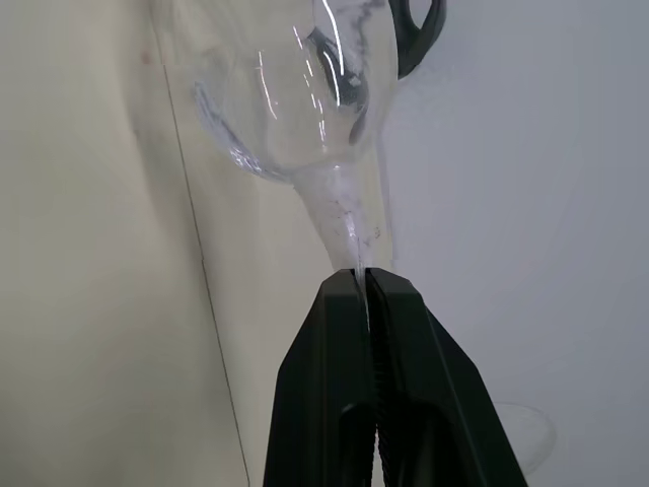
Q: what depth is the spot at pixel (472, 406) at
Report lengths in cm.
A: 6.1 centimetres.
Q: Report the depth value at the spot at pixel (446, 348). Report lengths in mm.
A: 70 millimetres.
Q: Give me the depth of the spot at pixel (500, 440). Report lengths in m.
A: 0.059 metres.
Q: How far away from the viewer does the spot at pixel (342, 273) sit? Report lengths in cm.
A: 9.1 centimetres.
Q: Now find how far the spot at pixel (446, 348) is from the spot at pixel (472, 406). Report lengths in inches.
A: 0.4 inches.
